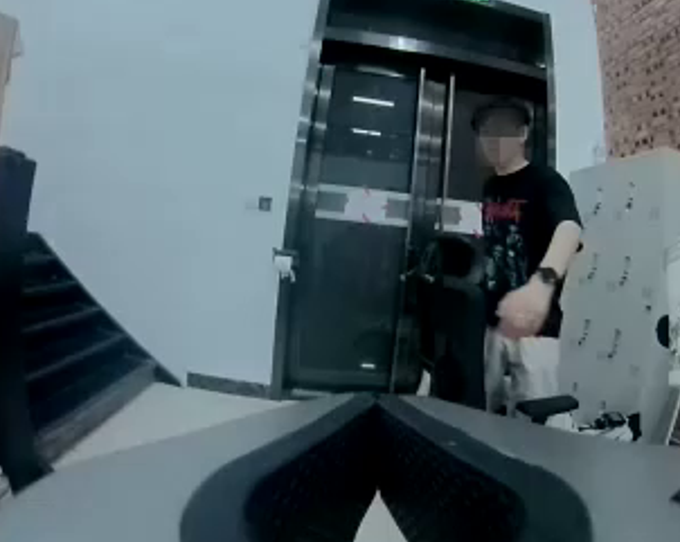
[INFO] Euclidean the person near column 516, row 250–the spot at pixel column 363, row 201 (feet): 4.4
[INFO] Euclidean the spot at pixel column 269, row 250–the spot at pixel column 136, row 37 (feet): 6.1
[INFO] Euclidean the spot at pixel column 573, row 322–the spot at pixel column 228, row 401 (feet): 7.4
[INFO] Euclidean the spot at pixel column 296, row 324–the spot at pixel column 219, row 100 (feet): 5.2
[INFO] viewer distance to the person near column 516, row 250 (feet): 3.6
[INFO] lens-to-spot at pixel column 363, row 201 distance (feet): 7.5
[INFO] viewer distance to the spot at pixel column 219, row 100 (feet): 6.7
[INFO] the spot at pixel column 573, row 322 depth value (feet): 6.3
